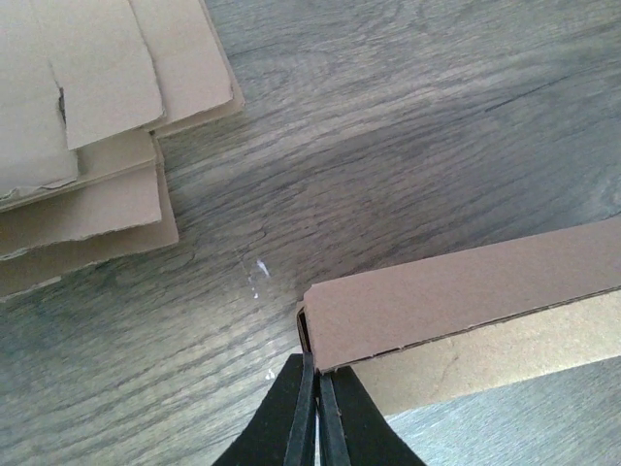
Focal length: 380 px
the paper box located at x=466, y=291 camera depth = 10.7 cm.
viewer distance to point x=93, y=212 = 19.6 cm.
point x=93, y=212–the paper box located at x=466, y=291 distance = 18.3 cm.
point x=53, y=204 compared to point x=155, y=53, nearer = Point x=53, y=204.
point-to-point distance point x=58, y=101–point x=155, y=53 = 6.6 cm.
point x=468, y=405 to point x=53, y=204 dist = 26.7 cm.
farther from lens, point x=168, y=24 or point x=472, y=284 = Point x=168, y=24.
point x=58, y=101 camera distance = 23.0 cm.
